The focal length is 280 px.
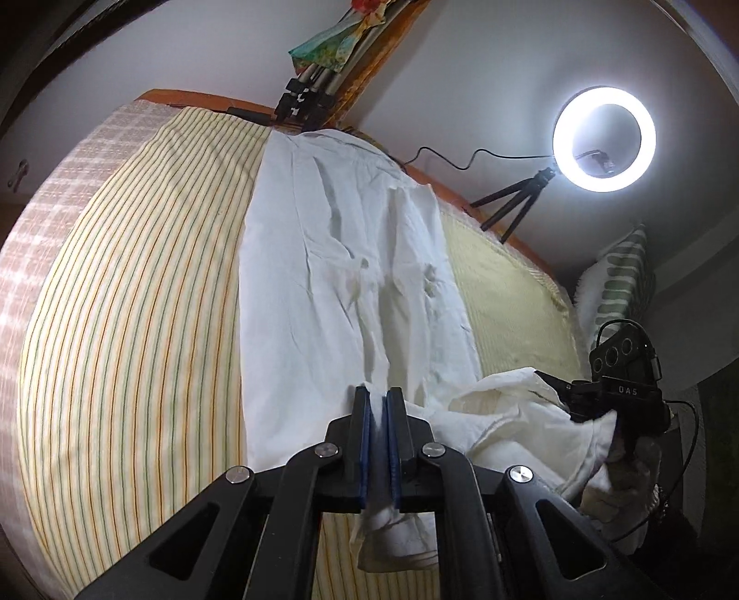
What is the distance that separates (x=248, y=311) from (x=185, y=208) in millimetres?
125

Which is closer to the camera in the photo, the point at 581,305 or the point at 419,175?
the point at 419,175

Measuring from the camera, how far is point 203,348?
170 mm

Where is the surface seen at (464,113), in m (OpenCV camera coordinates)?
(0.165, -0.364, 0.389)

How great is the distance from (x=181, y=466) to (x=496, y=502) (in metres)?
0.172

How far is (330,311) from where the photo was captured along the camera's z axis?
9.18 inches

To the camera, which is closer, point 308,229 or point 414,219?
point 308,229

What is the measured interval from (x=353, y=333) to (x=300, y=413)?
7.8 centimetres

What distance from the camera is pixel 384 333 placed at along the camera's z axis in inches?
10.26

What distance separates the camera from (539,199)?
57.2cm

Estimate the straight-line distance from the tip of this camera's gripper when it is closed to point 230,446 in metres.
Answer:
0.104

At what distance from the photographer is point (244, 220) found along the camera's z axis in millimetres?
234

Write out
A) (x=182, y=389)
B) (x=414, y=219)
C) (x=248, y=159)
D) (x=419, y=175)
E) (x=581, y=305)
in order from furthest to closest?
(x=581, y=305) > (x=419, y=175) > (x=414, y=219) > (x=248, y=159) > (x=182, y=389)

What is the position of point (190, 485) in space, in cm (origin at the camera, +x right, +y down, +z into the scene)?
(-11.1, 10.3, 12.5)

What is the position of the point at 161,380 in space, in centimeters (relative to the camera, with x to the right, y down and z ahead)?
(-13.8, 4.1, 14.5)

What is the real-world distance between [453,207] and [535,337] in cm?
29.0

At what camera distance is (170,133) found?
8.71 inches

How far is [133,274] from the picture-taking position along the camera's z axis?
0.157 metres

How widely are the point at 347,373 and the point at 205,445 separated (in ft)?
0.380

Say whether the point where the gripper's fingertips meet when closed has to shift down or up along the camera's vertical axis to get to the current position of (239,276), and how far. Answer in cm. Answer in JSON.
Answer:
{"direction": "up", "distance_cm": 6.8}

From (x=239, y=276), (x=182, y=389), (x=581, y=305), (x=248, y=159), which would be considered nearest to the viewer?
(x=182, y=389)

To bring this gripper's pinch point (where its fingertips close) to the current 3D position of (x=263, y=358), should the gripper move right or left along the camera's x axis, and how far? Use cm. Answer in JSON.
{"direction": "left", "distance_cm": 7.4}

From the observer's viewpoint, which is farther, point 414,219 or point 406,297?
point 414,219

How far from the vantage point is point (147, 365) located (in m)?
0.143

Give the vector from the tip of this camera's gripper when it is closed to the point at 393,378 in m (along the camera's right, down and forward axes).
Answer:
(0.019, 0.018, 0.111)

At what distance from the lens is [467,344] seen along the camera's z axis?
0.315 meters

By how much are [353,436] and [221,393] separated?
120 millimetres
